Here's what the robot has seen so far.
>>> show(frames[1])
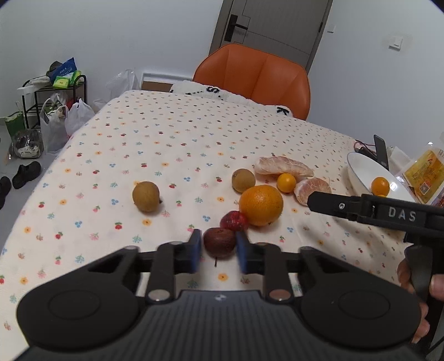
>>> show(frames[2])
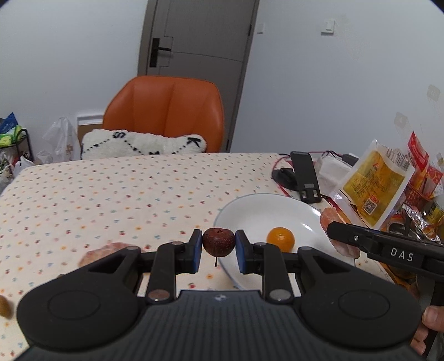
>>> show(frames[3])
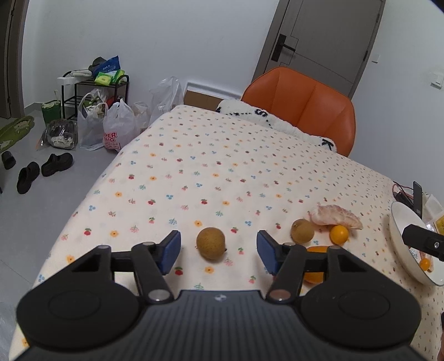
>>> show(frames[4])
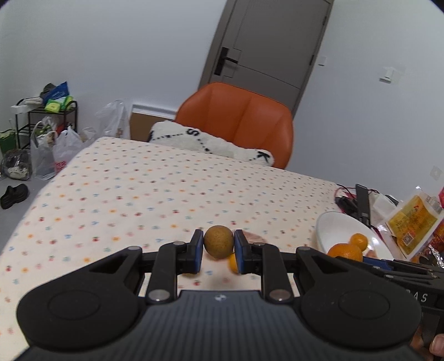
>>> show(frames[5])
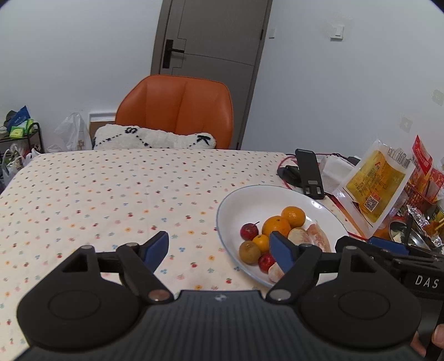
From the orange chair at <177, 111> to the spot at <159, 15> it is 106.9 cm.
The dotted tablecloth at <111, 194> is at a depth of 31.6 cm.
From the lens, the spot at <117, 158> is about 42.5 cm away.
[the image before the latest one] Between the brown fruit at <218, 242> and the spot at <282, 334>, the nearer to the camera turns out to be the spot at <282, 334>.
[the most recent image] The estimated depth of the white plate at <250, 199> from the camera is 32.7 cm.
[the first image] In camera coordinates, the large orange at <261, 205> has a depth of 17.8 cm.
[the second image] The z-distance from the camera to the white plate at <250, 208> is 31.6 cm.
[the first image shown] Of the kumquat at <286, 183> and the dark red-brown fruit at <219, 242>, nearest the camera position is the dark red-brown fruit.
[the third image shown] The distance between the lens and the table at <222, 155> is 31.7 cm.
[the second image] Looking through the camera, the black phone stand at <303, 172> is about 42.4 cm away.
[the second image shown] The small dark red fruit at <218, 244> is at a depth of 14.3 cm.
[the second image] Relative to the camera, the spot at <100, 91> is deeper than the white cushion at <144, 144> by 59.6 cm.
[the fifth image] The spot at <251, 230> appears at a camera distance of 27.2 cm.
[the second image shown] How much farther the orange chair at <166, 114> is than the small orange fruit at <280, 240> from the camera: 50.4 cm.
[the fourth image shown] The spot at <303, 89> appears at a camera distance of 160.0 cm.
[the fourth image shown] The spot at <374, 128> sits 90.8 cm from the camera.
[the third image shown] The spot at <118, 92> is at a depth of 142.4 cm.
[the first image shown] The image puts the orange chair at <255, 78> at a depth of 78.0 cm.
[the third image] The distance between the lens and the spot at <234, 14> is 115.0 cm.
